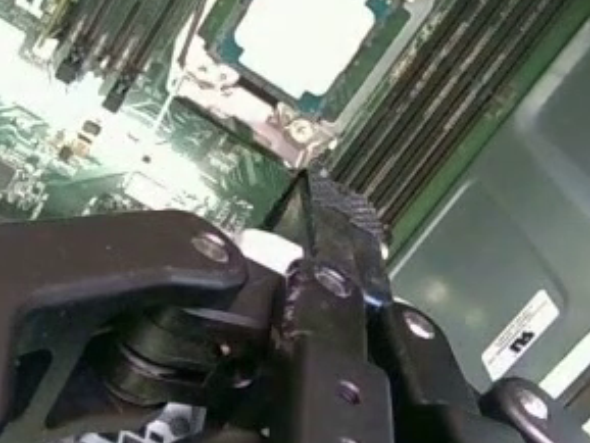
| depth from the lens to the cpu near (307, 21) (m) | 0.313 |
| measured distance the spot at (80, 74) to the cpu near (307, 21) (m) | 0.092 |
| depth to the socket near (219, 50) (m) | 0.319 |
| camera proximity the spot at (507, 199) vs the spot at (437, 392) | spot at (437, 392) |
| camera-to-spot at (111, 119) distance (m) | 0.333 |
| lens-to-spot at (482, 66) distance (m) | 0.328 |
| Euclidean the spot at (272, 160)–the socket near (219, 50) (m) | 0.052 |
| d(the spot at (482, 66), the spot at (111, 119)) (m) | 0.151 |
